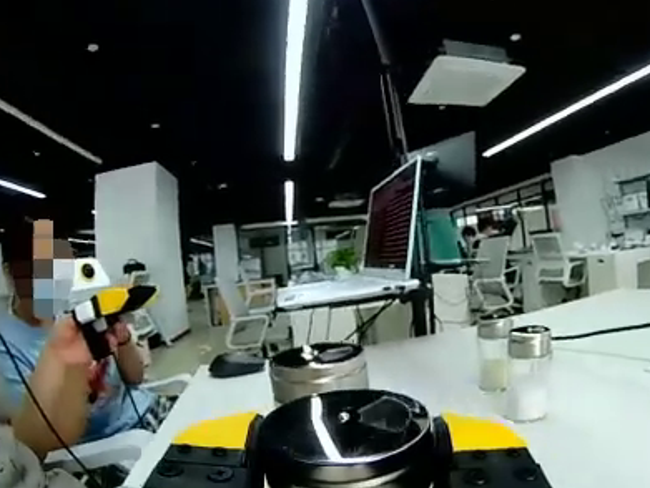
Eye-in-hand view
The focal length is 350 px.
Estimate the camera's range to the spot at [246, 34].
[a] 9.1 metres
[b] 16.9 metres
[c] 4.9 metres
[d] 2.6 metres
[d] 2.6 metres

Work out whether the spot at [384, 472] or the spot at [143, 236] is the more distant one.
[a] the spot at [384, 472]
[b] the spot at [143, 236]
[b] the spot at [143, 236]

I'm trying to figure out how much farther back the spot at [300, 200] is than the spot at [502, 68]. Any idea?
[a] 0.9 metres
[b] 1.4 metres
[c] 3.3 metres
[d] 2.1 metres
[c] 3.3 metres

How far does the camera sit from the spot at [496, 268]?
[a] 1.7 metres
[b] 5.1 metres
[c] 2.4 metres
[d] 3.5 metres
[c] 2.4 metres

